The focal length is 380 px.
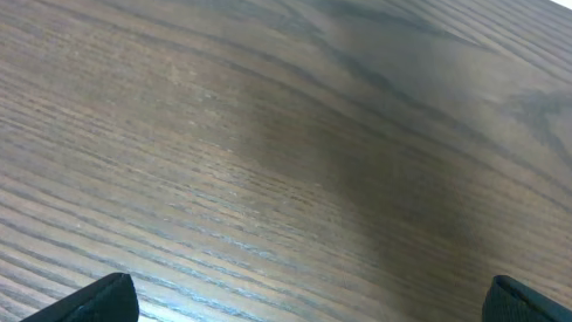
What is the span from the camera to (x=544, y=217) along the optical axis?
25.6 cm

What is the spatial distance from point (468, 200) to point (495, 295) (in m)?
0.182

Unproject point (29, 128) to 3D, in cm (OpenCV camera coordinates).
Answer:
(-15.5, -2.0, 23.7)

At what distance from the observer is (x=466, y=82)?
27.0 cm

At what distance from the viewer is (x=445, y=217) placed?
250 mm

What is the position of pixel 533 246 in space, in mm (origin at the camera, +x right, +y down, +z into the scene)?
(172, 59, 252)

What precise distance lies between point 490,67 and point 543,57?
4.7 cm

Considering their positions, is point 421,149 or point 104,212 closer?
point 104,212

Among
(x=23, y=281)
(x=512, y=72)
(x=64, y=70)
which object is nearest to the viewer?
(x=23, y=281)

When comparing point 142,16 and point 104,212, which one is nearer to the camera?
point 104,212

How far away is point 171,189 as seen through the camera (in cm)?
23.8

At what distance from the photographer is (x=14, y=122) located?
237 millimetres

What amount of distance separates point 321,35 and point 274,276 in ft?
0.542

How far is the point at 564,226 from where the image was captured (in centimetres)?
25.6

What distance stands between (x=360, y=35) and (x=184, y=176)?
156 mm

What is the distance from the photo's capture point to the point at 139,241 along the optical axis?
9.09 inches

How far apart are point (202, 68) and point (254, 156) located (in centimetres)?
6.8

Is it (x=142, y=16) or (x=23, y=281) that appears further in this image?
(x=142, y=16)

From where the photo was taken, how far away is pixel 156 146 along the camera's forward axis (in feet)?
0.793

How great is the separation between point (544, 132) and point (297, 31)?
19.5cm

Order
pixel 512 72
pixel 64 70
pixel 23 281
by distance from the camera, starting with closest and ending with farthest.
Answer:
pixel 23 281 → pixel 64 70 → pixel 512 72

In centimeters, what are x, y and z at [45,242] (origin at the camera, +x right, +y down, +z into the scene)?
(-13.9, 4.7, 22.6)

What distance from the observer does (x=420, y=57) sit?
27.0 cm
